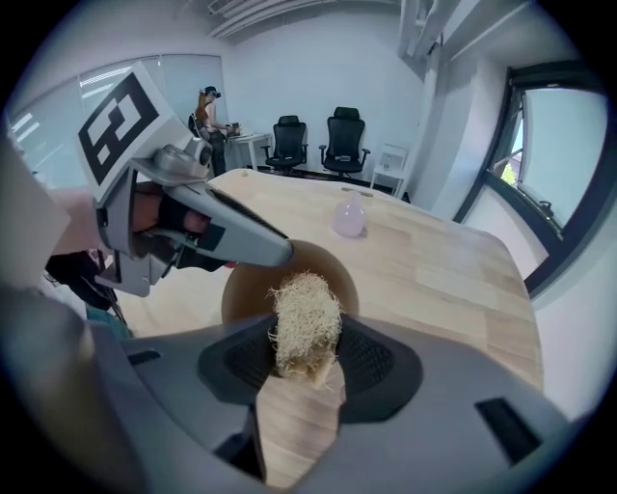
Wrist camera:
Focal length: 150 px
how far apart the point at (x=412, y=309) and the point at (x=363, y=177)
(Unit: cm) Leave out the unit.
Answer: 232.1
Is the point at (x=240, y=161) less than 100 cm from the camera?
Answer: no
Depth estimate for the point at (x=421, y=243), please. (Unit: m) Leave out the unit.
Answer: 0.314
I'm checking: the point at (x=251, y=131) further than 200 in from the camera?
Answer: no
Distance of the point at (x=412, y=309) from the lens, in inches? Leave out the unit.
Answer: 8.1
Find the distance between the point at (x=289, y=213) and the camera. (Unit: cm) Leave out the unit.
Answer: 39.8
